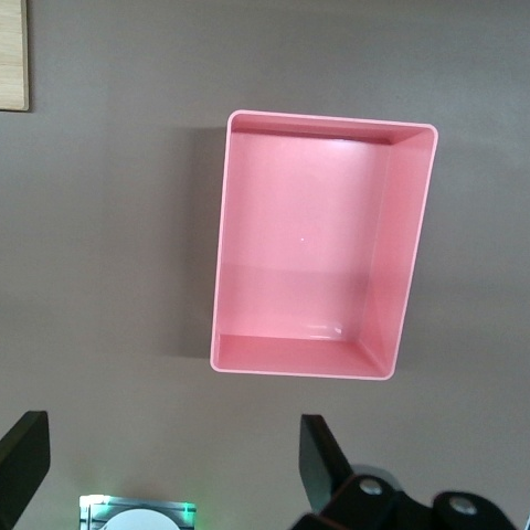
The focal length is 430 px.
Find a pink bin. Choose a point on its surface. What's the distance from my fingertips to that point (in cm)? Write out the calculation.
Where the fingertips would meet: at (178, 422), depth ≈ 16.4 cm
Pink bin: at (322, 199), depth ≈ 59.5 cm
Ahead = object depth - fingertip depth = 59.5 - 16.4 = 43.1 cm
Right of the fingertips ≈ 17.2 cm
Down from the fingertips ≈ -15.4 cm
Total distance = √(ahead² + right² + down²) = √(43.1² + 17.2² + (-15.4)²) = 48.9 cm
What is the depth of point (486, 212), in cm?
60.0
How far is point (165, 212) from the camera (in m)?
0.600
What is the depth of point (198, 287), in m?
0.626
